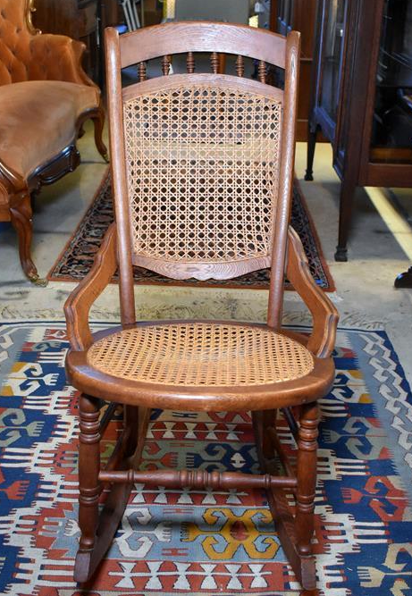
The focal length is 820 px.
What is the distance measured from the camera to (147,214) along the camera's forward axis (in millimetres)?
2240

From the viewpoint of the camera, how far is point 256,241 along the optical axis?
2.22 m

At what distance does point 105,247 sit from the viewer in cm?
216

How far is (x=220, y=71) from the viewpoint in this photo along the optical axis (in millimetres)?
2234

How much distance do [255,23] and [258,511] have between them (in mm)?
6720

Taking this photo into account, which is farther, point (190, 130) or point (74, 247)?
point (74, 247)

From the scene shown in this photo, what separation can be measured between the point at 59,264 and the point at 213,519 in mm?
1983

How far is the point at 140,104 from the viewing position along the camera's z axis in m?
2.19

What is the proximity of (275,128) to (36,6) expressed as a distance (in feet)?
16.2

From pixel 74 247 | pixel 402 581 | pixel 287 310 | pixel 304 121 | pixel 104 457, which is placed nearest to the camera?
pixel 402 581

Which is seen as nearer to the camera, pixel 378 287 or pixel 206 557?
pixel 206 557

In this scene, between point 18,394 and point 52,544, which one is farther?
point 18,394

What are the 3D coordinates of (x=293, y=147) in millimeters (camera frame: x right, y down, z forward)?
(229, -392, 2142)

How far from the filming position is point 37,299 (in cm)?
349

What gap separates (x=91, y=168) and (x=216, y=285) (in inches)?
84.7

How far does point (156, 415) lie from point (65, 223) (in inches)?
79.5

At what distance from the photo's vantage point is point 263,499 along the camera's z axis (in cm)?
225

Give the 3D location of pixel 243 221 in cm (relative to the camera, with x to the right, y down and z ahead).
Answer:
(10, -21, 224)

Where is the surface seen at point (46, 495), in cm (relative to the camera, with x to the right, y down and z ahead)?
(-43, 54, 224)

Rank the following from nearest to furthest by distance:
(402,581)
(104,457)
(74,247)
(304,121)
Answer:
(402,581)
(104,457)
(74,247)
(304,121)

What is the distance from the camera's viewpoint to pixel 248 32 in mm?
2109

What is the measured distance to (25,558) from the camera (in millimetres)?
2009

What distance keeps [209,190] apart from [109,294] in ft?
4.52
